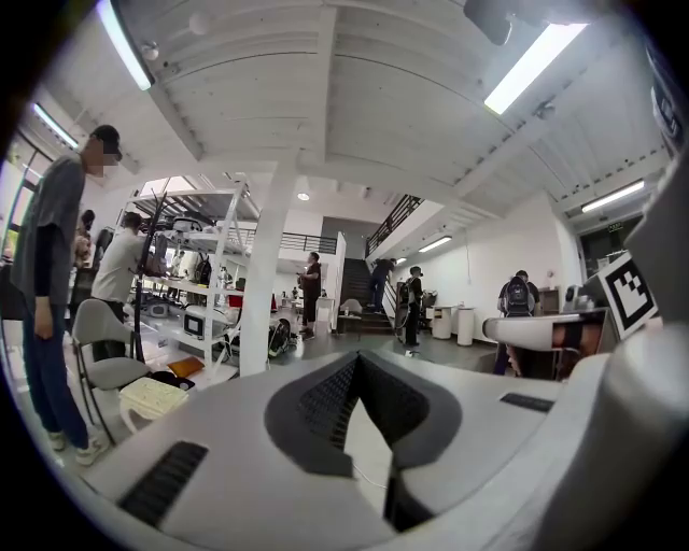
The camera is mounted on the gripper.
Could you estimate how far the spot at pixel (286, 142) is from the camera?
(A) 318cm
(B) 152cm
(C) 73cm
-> (B)
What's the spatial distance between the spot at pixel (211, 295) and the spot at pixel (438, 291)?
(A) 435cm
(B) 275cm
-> (A)
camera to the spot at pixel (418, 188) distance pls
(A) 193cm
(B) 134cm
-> (A)
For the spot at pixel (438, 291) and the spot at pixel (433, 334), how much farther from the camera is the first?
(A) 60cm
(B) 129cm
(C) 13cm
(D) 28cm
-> (A)
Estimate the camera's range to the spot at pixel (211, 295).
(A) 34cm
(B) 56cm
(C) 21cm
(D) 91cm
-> (D)
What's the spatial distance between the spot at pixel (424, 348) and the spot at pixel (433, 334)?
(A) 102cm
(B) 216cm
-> (A)
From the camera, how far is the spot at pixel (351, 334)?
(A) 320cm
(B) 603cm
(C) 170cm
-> (A)
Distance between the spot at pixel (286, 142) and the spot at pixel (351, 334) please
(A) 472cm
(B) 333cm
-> (B)
